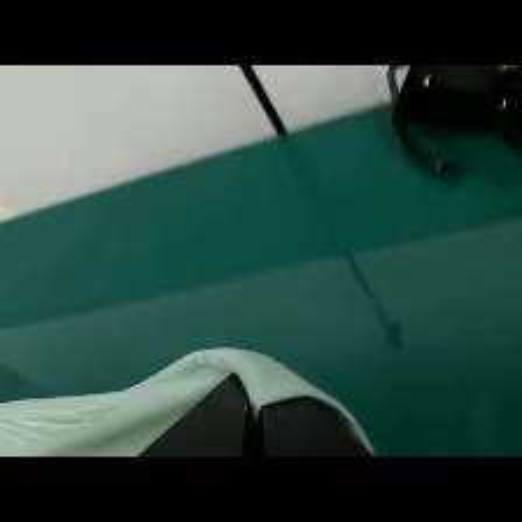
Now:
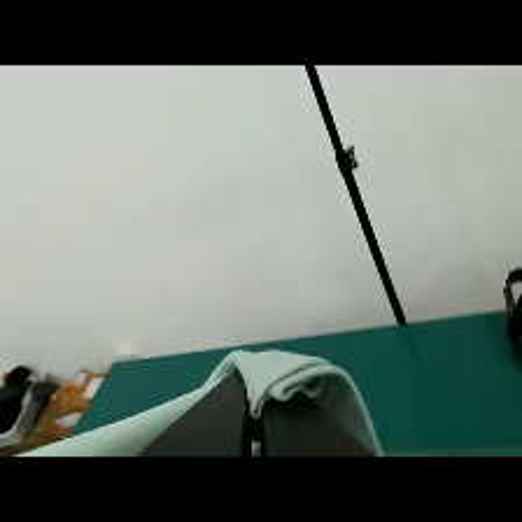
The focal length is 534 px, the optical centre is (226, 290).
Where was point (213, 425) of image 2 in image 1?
on the gripper
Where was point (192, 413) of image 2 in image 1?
on the gripper
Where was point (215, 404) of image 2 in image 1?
on the gripper
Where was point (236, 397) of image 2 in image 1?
on the gripper
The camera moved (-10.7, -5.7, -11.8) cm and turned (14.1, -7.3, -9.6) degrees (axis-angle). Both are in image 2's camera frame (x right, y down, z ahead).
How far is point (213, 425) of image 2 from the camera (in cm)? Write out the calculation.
Same point in image 1: it moves with the camera, so can't triangulate
Depth ≈ 12.0 cm
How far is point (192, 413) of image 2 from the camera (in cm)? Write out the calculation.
Same point in image 1: it moves with the camera, so can't triangulate
Depth ≈ 12.6 cm
